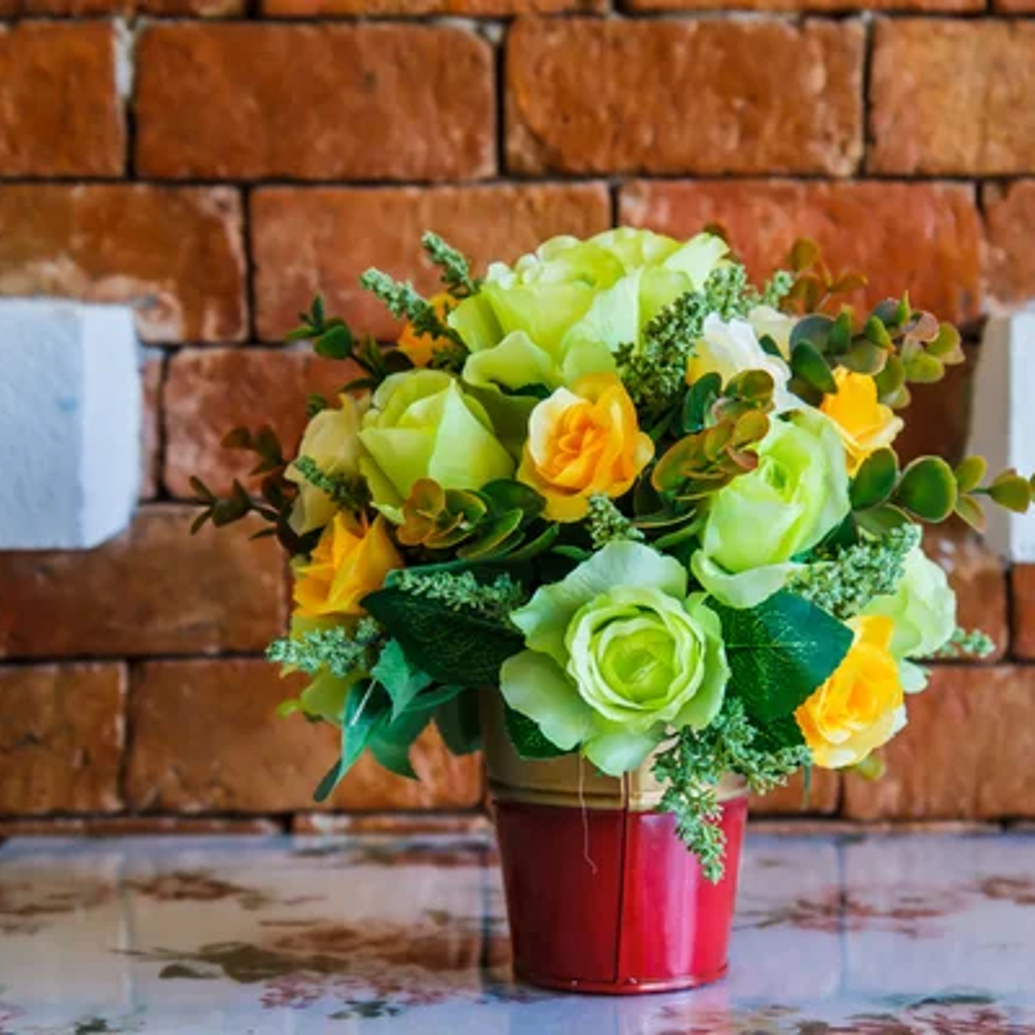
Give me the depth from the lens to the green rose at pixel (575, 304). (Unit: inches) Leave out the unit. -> 42.7
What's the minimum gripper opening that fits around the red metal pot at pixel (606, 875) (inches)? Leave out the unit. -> 4.8
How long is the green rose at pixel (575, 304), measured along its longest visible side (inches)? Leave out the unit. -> 4.4
